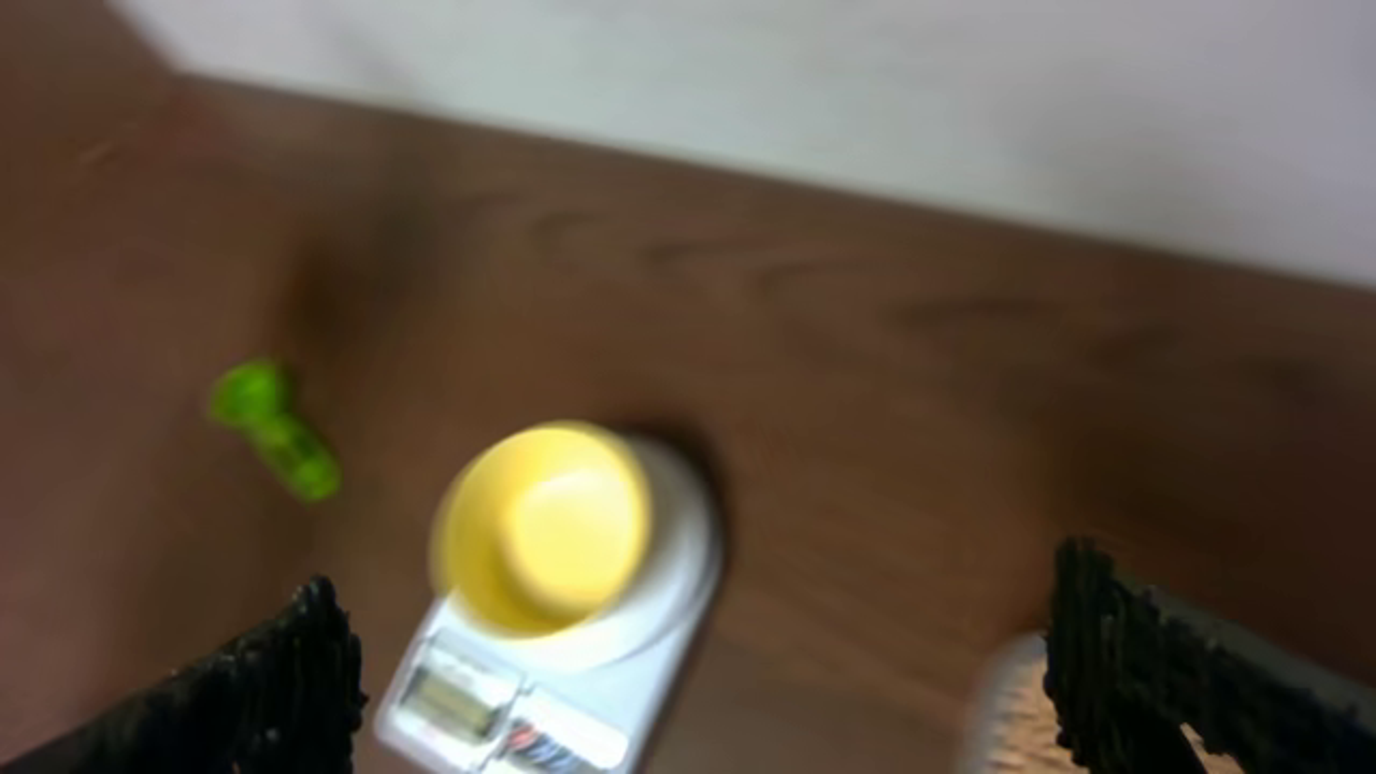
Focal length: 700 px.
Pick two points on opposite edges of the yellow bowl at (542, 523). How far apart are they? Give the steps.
True size ≈ 12.4 cm
Edge pixels: (479, 620), (610, 433)
Size in pixels = √((610 - 479)² + (620 - 433)²) = 228 px
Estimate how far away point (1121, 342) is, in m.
0.452
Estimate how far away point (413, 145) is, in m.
0.693
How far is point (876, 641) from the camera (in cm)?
40.0
